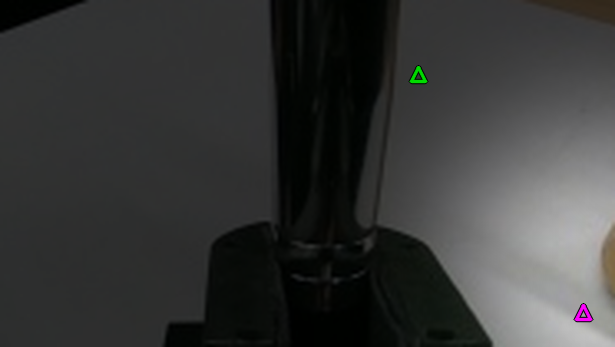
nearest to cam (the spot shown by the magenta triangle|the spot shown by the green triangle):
The spot shown by the magenta triangle.
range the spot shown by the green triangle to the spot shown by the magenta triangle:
19.3 centimeters.
